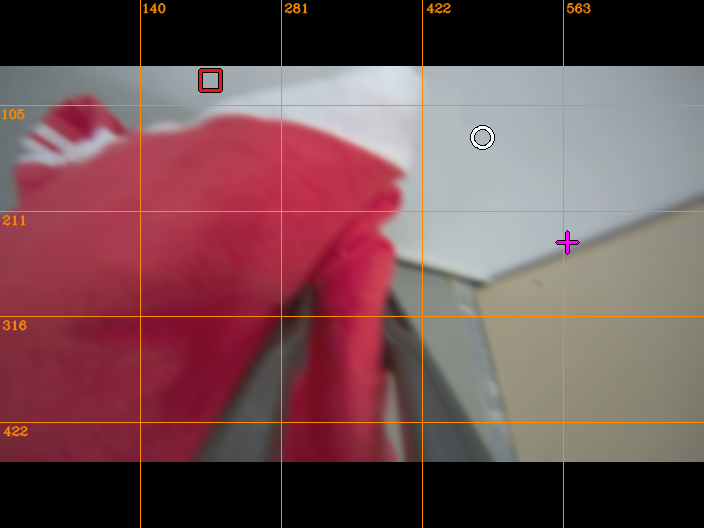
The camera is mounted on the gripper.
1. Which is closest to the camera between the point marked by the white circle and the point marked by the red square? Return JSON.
{"estimate": "point marked by the red square"}
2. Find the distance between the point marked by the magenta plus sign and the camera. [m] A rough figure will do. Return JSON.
{"estimate_m": 0.62}
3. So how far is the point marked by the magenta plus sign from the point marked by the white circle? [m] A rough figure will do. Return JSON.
{"estimate_m": 0.42}
